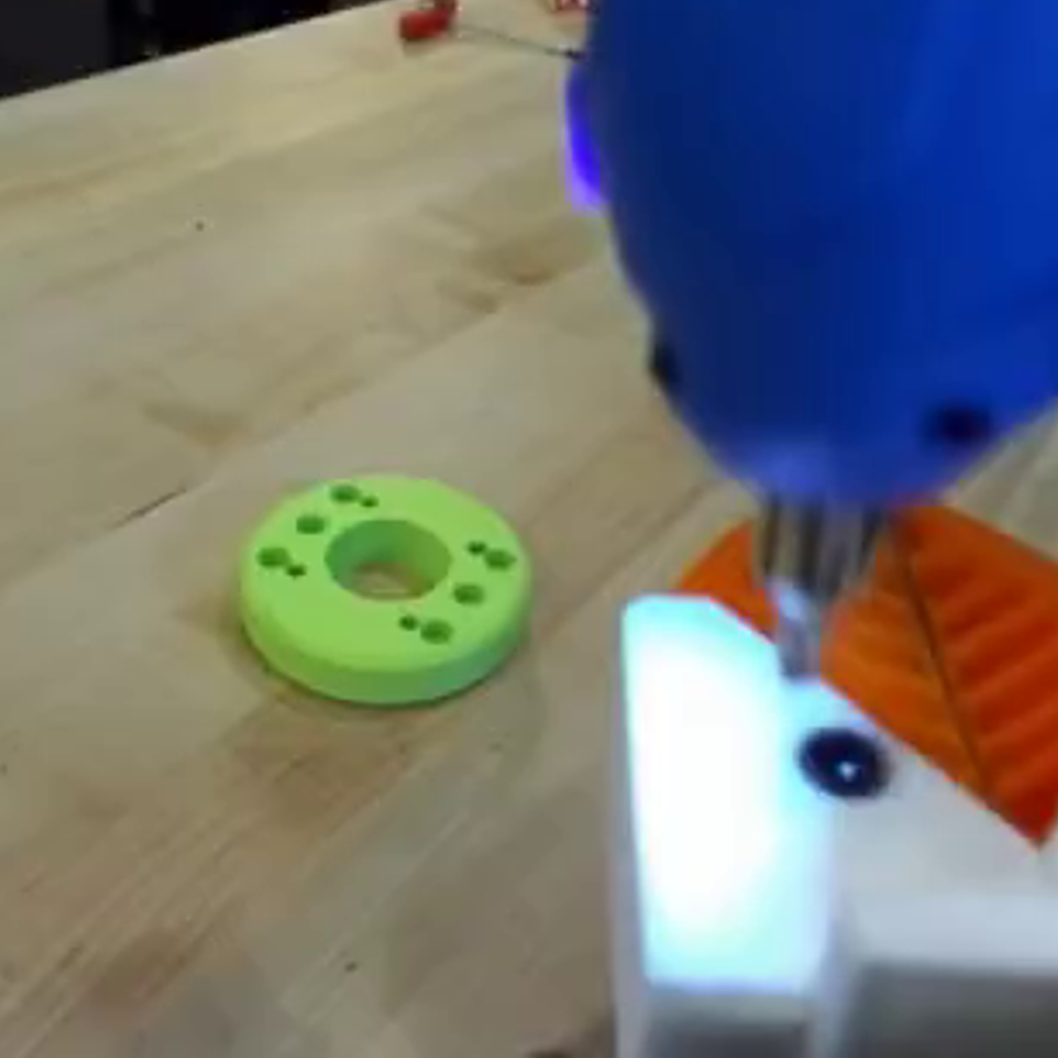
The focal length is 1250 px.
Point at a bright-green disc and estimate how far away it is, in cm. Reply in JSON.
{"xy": [384, 591], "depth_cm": 39.8}
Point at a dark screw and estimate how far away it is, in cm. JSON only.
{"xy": [842, 763], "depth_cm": 11.8}
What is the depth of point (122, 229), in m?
0.571
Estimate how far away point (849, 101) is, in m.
0.079
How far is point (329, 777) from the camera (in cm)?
34.3
